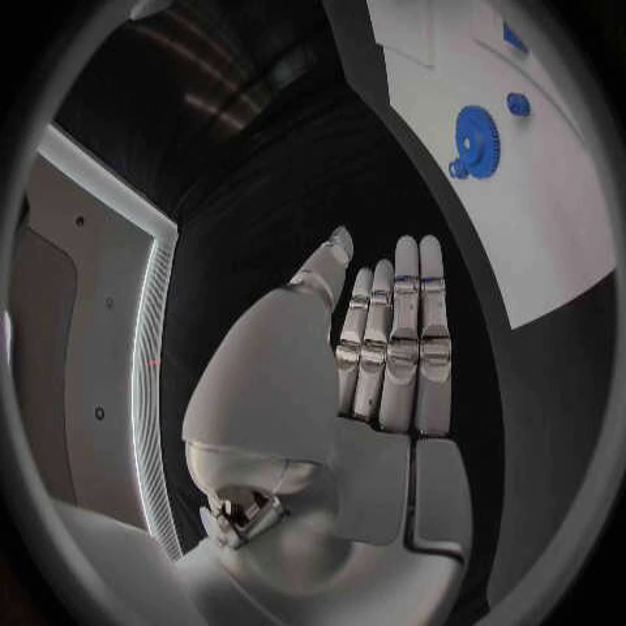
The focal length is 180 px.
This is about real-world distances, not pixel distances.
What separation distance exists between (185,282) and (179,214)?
0.691 metres

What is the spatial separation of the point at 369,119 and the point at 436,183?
798 mm

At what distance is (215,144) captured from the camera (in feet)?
3.023

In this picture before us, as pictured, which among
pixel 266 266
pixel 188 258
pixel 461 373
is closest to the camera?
pixel 461 373

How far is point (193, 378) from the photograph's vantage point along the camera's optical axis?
851 mm

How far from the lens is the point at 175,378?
94.0cm

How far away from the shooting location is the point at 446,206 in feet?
0.723

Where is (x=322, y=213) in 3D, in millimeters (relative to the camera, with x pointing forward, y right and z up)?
(691, 27, 333)

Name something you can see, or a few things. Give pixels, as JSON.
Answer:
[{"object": "gear", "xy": [476, 134]}]

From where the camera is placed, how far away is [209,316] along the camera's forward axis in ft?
2.847

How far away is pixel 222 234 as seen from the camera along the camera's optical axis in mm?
951

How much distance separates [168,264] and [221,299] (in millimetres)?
915

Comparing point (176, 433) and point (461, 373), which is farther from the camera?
point (176, 433)

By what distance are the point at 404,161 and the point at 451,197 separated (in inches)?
21.39

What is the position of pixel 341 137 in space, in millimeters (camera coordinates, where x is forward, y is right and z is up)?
(738, 127, 724)

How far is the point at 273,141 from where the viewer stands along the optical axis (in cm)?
95.5

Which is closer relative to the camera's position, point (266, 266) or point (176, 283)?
point (266, 266)

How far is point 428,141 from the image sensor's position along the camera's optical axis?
19.1 centimetres
